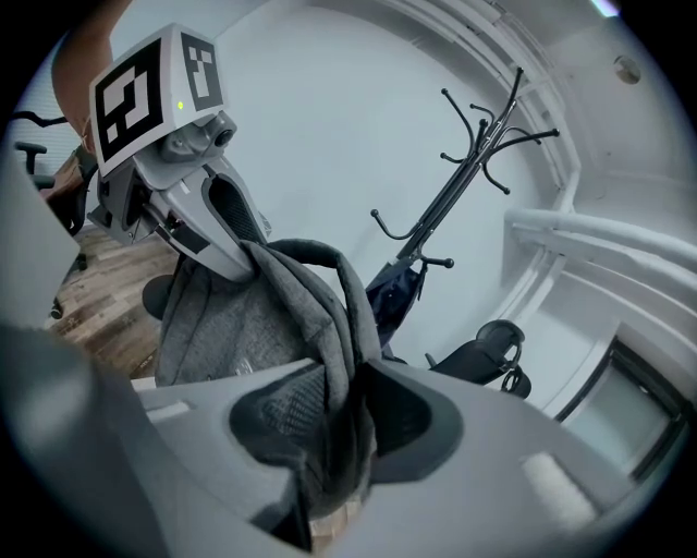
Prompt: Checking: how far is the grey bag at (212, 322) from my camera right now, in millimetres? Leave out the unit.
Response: 127

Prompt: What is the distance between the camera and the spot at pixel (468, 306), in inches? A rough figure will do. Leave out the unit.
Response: 55

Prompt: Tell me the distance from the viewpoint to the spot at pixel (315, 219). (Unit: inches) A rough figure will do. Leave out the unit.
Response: 42

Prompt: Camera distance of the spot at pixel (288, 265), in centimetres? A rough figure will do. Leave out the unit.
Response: 12

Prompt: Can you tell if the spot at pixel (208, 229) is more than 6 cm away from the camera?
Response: Yes

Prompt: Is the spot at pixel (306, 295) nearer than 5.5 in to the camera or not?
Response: Yes

